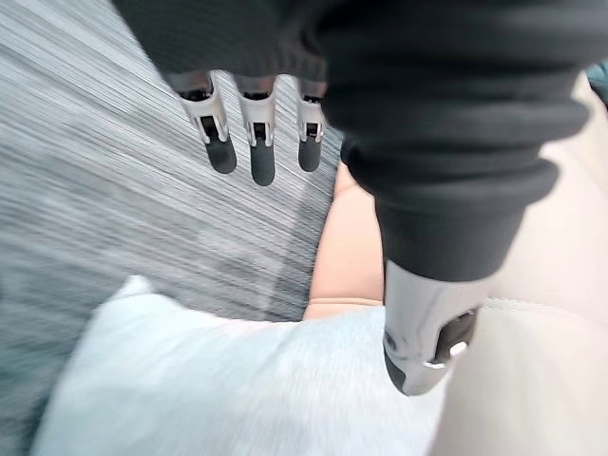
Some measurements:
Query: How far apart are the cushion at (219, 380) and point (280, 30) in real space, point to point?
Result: 18.7 cm
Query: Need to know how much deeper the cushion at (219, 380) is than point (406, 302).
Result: 10.2 cm
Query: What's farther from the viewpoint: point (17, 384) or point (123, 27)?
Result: point (123, 27)
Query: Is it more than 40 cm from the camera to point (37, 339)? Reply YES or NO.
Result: NO
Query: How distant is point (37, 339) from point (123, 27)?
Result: 40.8 cm
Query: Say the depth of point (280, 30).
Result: 6.1 cm
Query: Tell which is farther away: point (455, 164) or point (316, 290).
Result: point (316, 290)
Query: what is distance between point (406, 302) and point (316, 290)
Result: 39.0 cm
